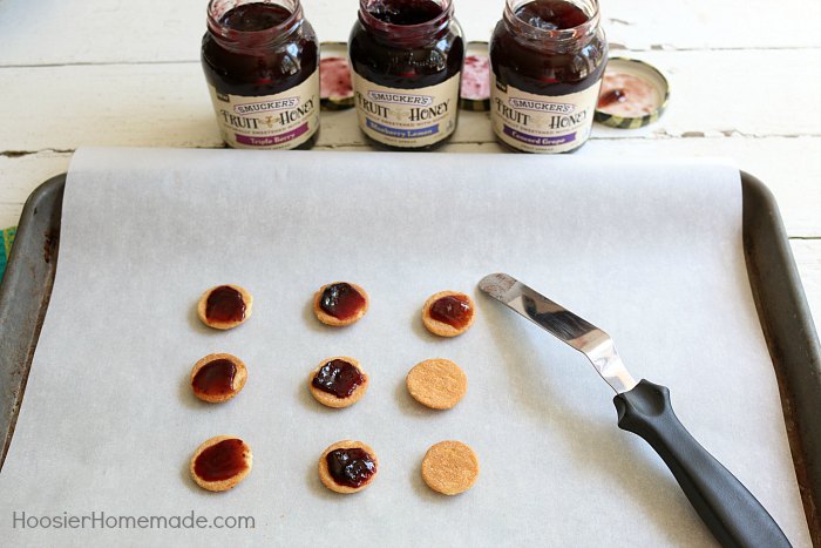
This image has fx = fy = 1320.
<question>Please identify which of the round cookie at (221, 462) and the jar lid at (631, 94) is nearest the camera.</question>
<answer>the round cookie</answer>
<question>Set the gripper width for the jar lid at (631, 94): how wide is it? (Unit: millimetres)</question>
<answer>60 millimetres</answer>
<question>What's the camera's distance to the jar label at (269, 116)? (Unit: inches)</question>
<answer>36.0 inches</answer>
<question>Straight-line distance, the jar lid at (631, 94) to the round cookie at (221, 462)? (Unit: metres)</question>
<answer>0.434 metres</answer>
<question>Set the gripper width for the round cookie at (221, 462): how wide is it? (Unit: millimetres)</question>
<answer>40 millimetres</answer>
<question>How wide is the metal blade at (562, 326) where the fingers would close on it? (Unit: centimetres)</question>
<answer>1.9 centimetres</answer>
